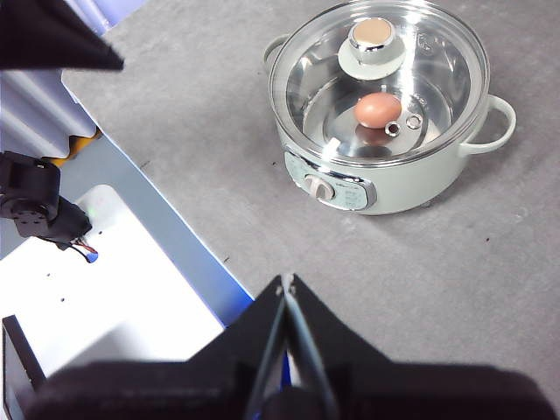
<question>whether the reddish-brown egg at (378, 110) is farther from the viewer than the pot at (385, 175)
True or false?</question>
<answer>true</answer>
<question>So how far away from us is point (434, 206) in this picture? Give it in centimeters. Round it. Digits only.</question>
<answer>50</answer>
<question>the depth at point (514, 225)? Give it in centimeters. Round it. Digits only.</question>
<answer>48</answer>
